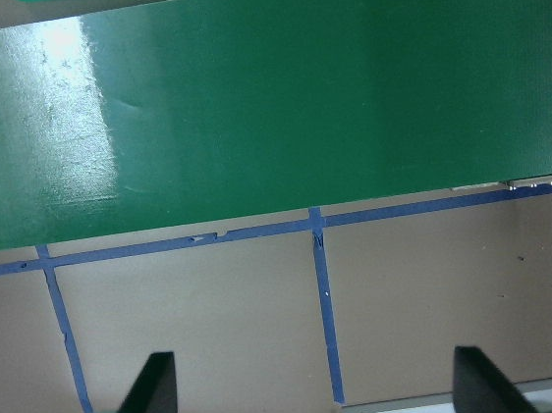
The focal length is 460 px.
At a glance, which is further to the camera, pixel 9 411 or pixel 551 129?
pixel 9 411

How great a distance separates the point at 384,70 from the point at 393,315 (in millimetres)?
230

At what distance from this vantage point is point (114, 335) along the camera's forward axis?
43.4 centimetres

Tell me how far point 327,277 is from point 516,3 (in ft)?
0.836

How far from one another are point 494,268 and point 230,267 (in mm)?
236

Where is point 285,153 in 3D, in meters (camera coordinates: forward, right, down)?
(0.315, 0.006, -0.037)

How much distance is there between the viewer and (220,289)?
41.9cm

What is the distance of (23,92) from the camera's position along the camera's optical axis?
0.308 m

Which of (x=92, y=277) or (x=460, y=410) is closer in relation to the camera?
(x=460, y=410)

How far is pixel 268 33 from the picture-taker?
0.969 feet

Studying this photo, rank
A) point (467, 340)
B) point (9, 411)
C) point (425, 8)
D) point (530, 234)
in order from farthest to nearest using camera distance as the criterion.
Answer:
point (9, 411) > point (467, 340) > point (530, 234) > point (425, 8)

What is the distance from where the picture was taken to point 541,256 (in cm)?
40.5

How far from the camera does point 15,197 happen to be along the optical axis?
0.327 m

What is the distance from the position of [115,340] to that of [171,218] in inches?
7.01

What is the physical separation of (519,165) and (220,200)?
20.9 centimetres

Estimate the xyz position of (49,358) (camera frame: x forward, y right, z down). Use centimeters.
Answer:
(44.2, -21.7, 14.6)

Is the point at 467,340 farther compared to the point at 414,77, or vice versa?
the point at 467,340

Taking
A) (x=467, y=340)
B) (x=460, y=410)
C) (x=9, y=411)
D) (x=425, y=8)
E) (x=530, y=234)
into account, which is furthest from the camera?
(x=9, y=411)

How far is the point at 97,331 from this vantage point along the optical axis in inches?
17.05

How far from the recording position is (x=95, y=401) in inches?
17.90

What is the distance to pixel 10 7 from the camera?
35.6 centimetres

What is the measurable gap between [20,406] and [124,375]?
0.115 m

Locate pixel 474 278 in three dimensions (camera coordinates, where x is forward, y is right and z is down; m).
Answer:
(0.411, 0.179, 0.064)
